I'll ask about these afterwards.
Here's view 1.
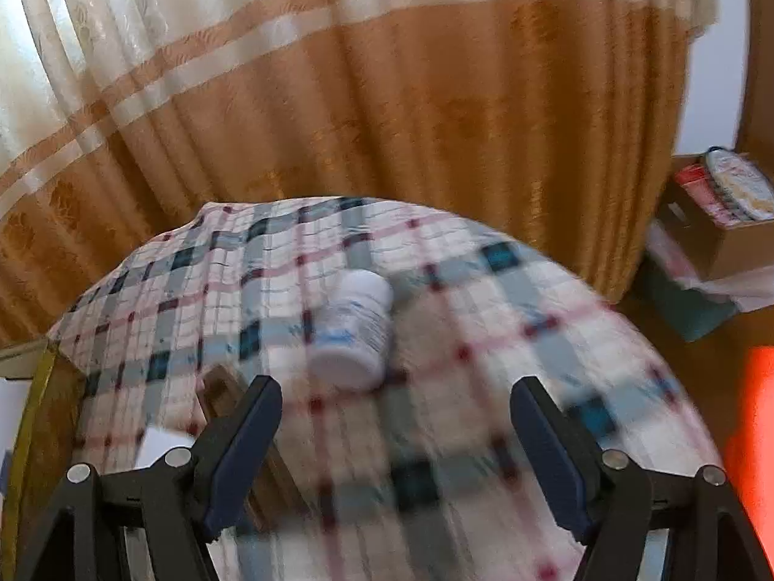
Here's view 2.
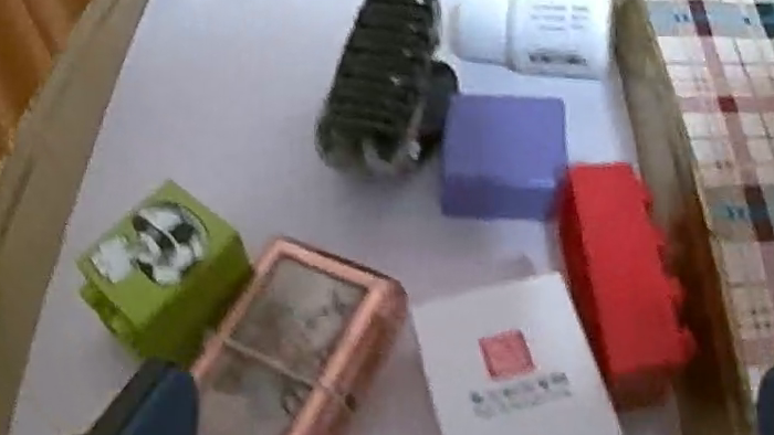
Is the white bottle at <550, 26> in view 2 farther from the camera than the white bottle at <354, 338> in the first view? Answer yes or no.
Yes.
